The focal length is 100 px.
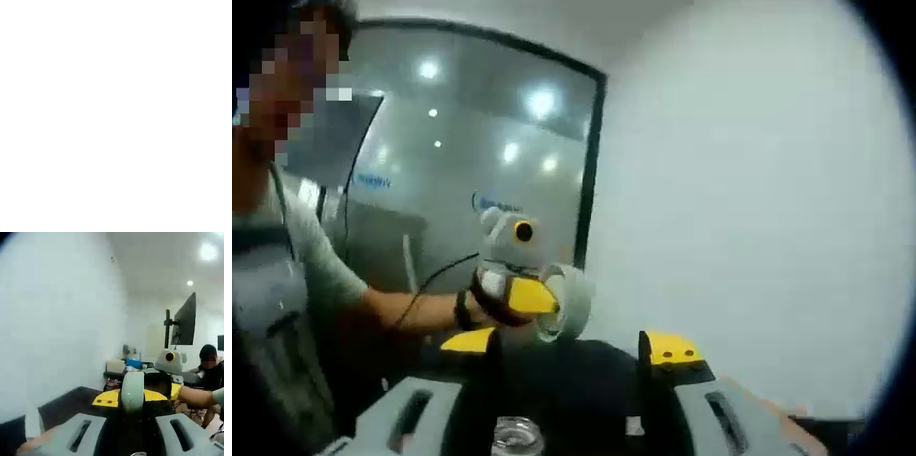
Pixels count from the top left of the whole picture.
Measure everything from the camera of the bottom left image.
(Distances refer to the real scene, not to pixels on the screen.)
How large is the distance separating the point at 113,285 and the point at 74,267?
892 mm

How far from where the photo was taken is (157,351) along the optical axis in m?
2.077

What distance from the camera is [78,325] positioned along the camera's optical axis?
2.515ft

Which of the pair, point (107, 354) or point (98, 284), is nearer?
point (98, 284)

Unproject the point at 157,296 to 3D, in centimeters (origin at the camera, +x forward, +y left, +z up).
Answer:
(202.8, -102.2, 113.4)

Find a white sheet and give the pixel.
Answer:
(32, 422)

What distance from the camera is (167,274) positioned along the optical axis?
131.0 centimetres

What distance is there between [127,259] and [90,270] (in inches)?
34.91

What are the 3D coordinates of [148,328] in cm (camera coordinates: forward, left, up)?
(213.9, -79.5, 35.0)

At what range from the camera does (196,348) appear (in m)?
1.749

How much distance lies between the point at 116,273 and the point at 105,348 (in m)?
1.212

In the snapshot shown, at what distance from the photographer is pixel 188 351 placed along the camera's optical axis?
1.819 metres

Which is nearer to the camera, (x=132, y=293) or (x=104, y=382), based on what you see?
(x=104, y=382)

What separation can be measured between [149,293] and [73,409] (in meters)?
2.501

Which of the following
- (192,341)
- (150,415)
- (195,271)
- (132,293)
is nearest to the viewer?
(150,415)

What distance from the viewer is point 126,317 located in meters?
2.193

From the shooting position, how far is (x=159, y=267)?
121.5cm

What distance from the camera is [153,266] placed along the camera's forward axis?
1.222m
